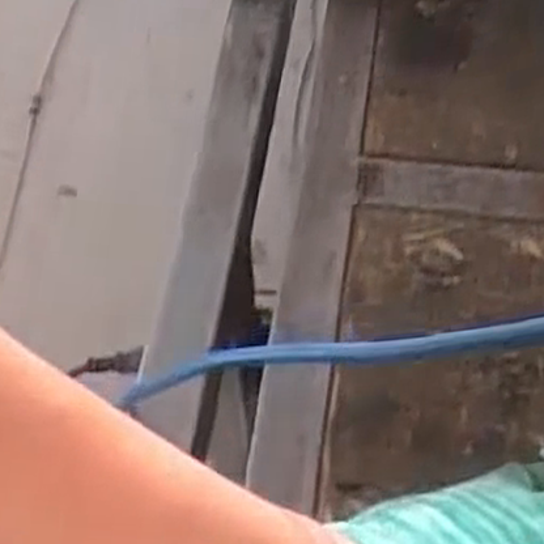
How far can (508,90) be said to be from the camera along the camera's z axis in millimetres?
630

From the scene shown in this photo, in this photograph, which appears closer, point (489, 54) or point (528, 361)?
point (528, 361)

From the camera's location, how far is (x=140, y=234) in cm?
201.6

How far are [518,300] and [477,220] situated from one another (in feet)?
0.173

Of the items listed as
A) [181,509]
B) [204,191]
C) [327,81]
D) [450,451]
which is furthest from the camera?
[327,81]

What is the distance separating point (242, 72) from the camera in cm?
67.0

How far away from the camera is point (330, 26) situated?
65.1 centimetres

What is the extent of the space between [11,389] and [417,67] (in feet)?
1.386

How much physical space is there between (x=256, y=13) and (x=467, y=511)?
0.413 m

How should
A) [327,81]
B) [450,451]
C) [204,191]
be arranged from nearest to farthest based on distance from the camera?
[450,451]
[204,191]
[327,81]

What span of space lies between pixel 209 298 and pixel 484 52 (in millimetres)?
248

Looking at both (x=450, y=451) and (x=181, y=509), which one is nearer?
(x=181, y=509)

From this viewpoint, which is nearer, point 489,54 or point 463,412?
point 463,412

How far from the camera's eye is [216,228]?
0.571 m

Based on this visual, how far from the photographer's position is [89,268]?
6.781 feet

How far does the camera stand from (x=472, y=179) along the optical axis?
23.47 inches

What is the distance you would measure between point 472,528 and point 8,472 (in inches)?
7.20

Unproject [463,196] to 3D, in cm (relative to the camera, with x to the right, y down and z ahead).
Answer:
(11.0, -4.3, 58.8)

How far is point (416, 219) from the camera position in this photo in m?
0.585

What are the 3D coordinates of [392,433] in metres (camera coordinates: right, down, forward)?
(0.061, 0.081, 0.526)

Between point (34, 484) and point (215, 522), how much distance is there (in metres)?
0.061

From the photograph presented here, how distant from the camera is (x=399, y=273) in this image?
570 millimetres

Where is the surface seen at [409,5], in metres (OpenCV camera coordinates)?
(0.091, -0.176, 0.666)
